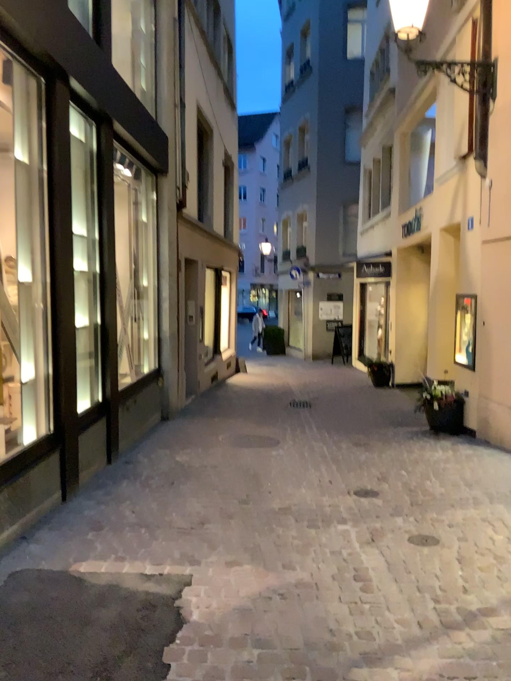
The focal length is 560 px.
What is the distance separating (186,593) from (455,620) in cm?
126

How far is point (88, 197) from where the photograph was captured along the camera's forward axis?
4.71 m

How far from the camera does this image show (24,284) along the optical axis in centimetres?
388

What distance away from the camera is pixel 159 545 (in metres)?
3.31

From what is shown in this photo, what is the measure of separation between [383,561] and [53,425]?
94.3 inches

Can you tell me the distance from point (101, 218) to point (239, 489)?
2.63 m

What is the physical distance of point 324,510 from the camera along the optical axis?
13.0 ft

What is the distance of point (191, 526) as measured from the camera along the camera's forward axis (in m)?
3.60

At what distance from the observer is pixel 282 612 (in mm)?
2611

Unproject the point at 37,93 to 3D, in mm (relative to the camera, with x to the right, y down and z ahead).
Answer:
(-1440, -1591, 3740)

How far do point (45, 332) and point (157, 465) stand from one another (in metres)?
1.65

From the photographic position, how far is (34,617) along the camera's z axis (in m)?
2.49

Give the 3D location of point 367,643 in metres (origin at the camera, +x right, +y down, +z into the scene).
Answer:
(0.46, 1.27, 2.31)

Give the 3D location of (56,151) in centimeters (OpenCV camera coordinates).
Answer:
(-137, -125, 389)

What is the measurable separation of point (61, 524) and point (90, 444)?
1269 millimetres

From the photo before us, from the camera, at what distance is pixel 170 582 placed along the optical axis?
2.85 meters

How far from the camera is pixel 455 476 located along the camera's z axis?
178 inches
